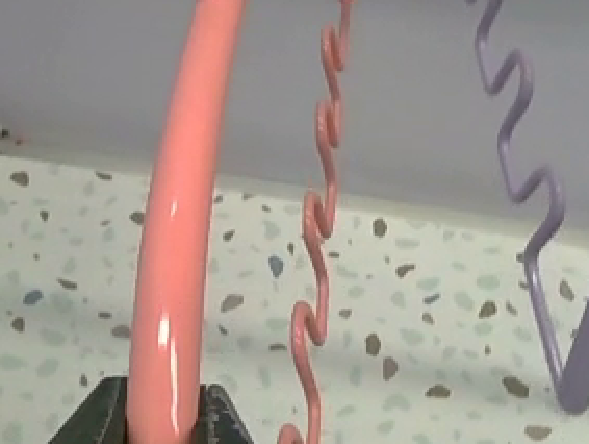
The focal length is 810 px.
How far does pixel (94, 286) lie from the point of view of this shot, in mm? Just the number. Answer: 642
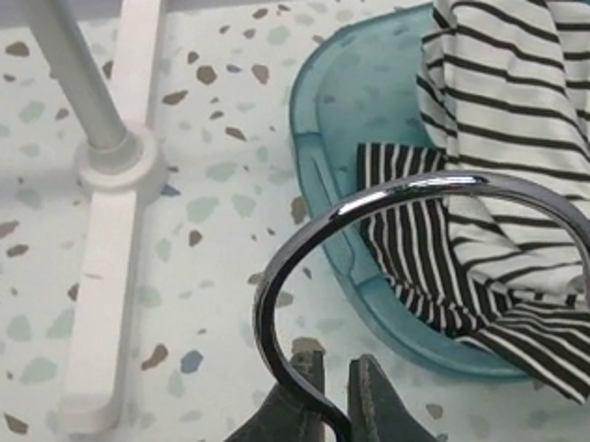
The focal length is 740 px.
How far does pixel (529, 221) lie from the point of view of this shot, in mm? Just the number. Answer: 437
